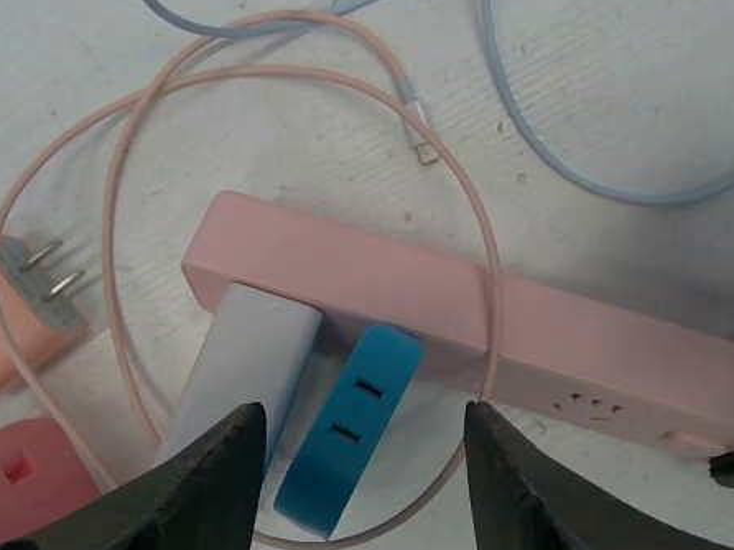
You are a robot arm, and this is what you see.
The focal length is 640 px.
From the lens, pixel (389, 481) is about 227 millimetres away.
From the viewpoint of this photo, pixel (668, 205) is 218 millimetres away.
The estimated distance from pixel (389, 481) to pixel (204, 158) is 131 millimetres.
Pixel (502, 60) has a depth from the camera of 220 millimetres.
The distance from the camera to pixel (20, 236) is 233 millimetres.
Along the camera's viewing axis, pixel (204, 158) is 228 millimetres out.
